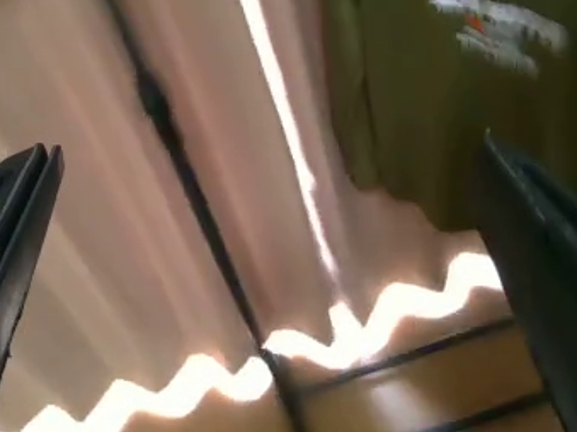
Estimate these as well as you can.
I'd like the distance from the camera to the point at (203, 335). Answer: 1.24 m
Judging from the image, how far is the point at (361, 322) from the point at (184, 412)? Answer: 0.45 m
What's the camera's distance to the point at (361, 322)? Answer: 1.27 m
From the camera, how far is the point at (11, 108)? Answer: 0.72 m
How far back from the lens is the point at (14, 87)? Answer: 0.71 m
